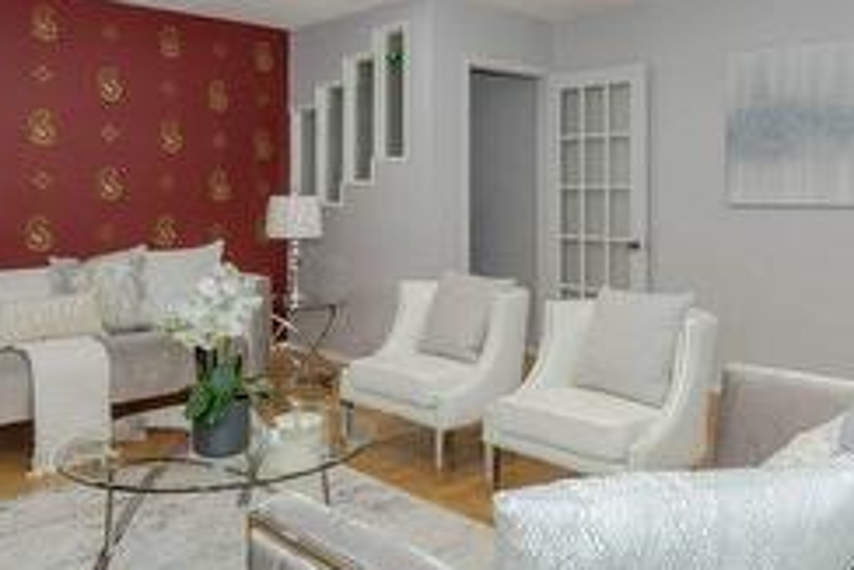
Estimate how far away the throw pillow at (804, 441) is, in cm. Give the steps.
Edge pixels: (763, 464), (845, 428)
Real span ≈ 18.0 cm
Span in the image = sqrt((845 - 763)^2 + (464 - 428)^2) = 90 px
Focal length ≈ 830 px
Distance = focal length * real span / span in the image = 830 * 18.0 / 90 = 166.0 cm
